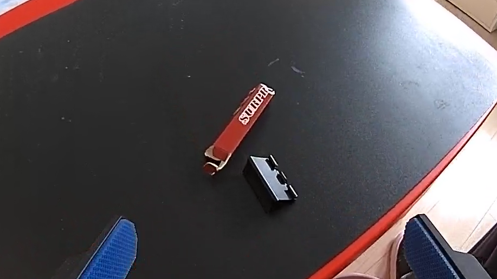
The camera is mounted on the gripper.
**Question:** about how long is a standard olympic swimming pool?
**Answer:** an olympic swimming pool is 50 metres long.

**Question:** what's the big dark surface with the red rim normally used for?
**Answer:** putting things on

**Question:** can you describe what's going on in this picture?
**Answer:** a camera looks down at a dark surface with a red edge, where a long red item with white lettering lies near a small black piece with notches. blue-faced gripper tips poke in at the bottom corners, and a pale floor shows on the right.

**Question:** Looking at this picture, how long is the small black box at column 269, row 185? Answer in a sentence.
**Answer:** The estimated length of the small black box at column 269, row 185 is 4.3 centimeters.

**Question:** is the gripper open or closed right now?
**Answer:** it's open, with its two fingers spread wide apart.

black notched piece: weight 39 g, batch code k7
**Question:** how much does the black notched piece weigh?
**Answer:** 39 g

